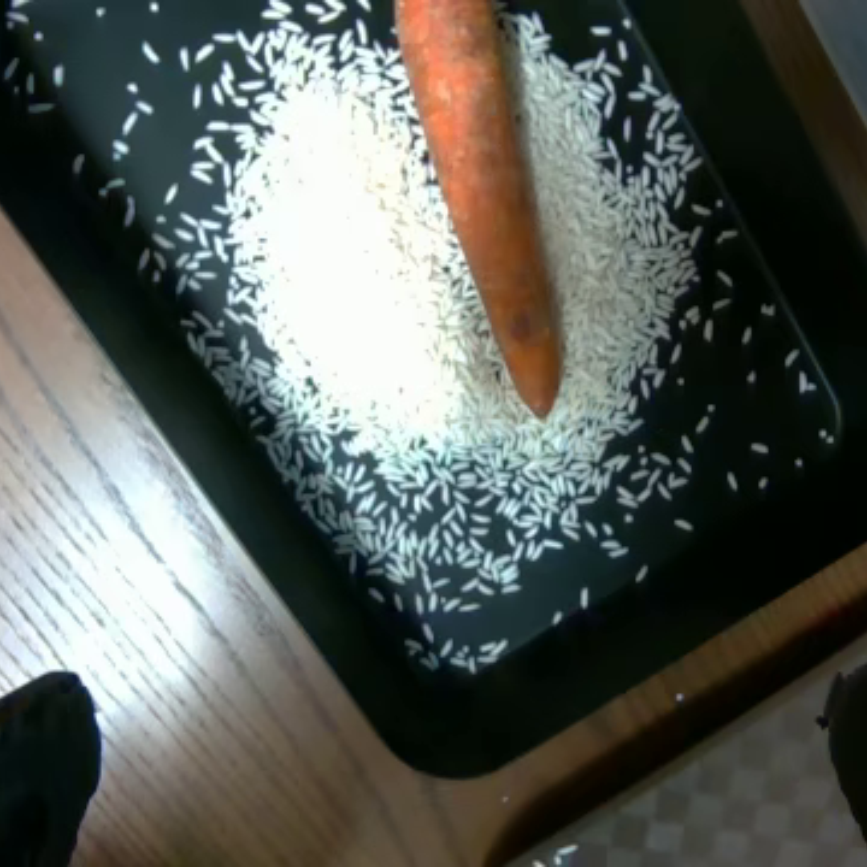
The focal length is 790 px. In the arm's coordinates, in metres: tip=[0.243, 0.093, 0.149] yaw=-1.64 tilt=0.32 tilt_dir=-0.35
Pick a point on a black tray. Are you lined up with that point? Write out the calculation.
Black tray: at (456, 723)
Where the gripper would land: (410, 469)
Gap right in the picture ~ 0.015 m
Gap up in the picture ~ -0.080 m
Picture right, in the arm's axes = (cos(yaw), sin(yaw)) = (cos(-1.64), sin(-1.64)) = (-0.069, -0.998)
Picture up, in the arm's axes = (-sin(yaw), cos(yaw)) = (0.998, -0.069)
Move = gap right * picture right + gap up * picture up = 0.015 * (-0.069, -0.998) + (-0.080) * (0.998, -0.069) = (-0.081, -0.009) m
New position = tip + move = (0.243, 0.093) + (-0.081, -0.009) = (0.162, 0.084) m
Distance to move = sqrt((-0.081)**2 + (-0.009)**2) = 0.081 m
Lined up (within 0.02 m)? 0.081 >= 0.02, so no
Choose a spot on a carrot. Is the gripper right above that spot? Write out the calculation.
Carrot: at (461, 85)
Where the gripper would land: (410, 469)
Gap right in the picture ~ 0.012 m
Gap up in the picture ~ 0.109 m
Picture right, in the arm's axes = (cos(yaw), sin(yaw)) = (cos(-1.64), sin(-1.64)) = (-0.069, -0.998)
Picture up, in the arm's axes = (-sin(yaw), cos(yaw)) = (0.998, -0.069)
Move = gap right * picture right + gap up * picture up = 0.012 * (-0.069, -0.998) + 0.109 * (0.998, -0.069) = (0.108, -0.019) m
New position = tip + move = (0.243, 0.093) + (0.108, -0.019) = (0.351, 0.074) m
Distance to move = sqrt(0.108**2 + (-0.019)**2) = 0.110 m
Lined up (within 0.02 m)? 0.110 >= 0.02, so no
